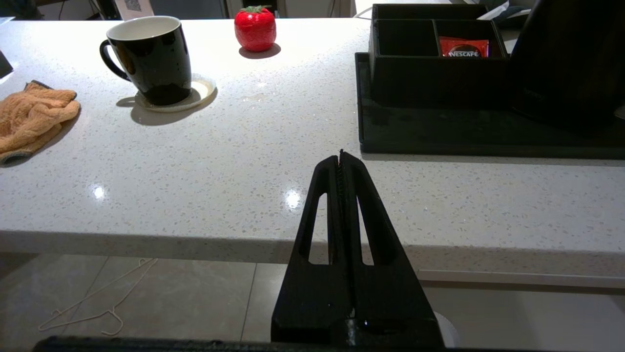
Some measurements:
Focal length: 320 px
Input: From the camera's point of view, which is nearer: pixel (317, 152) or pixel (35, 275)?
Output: Pixel (317, 152).
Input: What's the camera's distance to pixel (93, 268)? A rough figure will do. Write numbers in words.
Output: One hundred fifteen centimetres.
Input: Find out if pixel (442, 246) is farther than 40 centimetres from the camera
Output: No.
